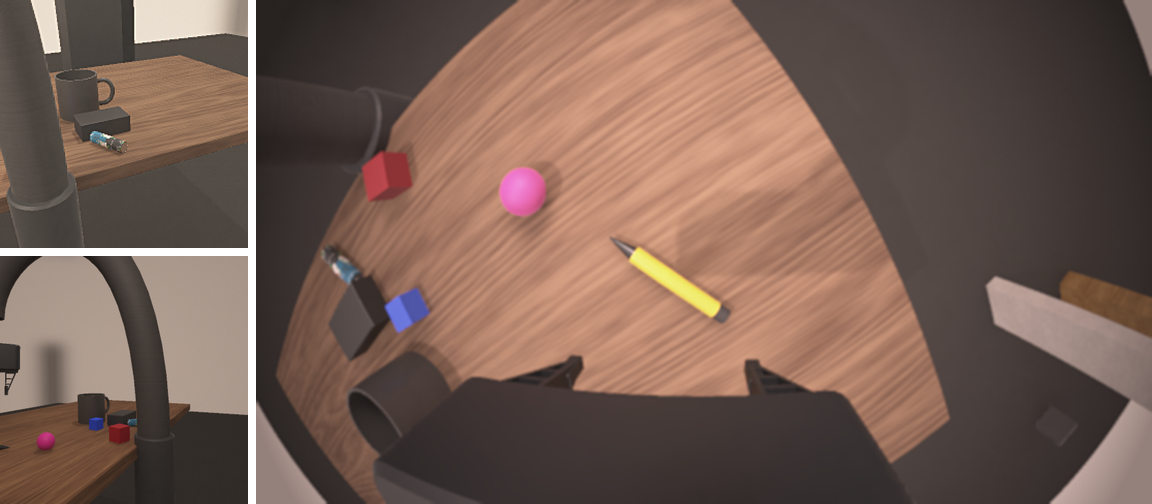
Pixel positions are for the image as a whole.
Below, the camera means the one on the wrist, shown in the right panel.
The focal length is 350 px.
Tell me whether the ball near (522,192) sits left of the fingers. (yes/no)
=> Yes.
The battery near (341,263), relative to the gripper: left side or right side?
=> Left, as far as I can tell.
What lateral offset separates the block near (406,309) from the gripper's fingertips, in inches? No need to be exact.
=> 10 inches left.
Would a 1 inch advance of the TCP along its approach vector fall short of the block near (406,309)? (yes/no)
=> Yes.
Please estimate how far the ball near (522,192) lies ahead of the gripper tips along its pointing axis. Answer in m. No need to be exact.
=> Around 0.07 meters forward.
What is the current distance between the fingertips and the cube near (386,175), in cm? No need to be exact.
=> Around 29 centimeters to the cube near (386,175).
